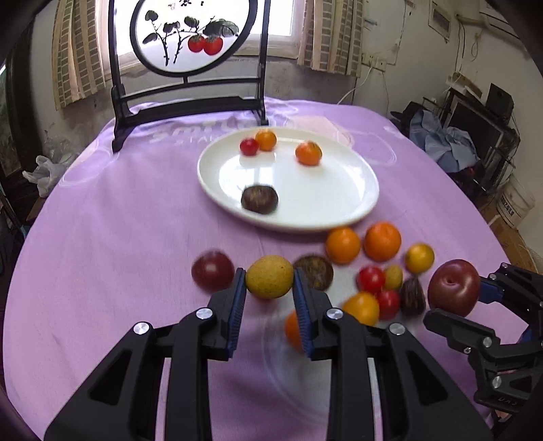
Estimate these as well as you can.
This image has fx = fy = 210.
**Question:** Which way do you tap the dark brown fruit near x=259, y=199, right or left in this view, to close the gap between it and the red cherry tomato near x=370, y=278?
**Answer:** right

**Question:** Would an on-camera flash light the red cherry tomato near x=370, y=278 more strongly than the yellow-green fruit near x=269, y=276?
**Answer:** no

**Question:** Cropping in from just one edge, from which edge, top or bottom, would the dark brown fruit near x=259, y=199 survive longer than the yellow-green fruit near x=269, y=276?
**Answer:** bottom

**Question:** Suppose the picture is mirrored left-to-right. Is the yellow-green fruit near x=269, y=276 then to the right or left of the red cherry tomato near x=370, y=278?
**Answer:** right

